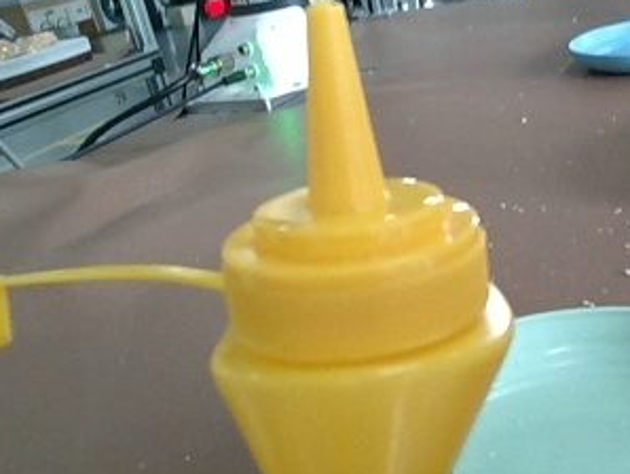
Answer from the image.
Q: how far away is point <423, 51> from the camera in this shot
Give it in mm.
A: 1223 mm.
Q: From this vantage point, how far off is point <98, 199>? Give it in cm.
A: 84.5 cm.
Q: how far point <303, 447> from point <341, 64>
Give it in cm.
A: 5.2 cm.
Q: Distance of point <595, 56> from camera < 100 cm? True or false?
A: True.
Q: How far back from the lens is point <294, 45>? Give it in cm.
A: 108.5 cm.
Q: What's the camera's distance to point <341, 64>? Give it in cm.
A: 11.4 cm.
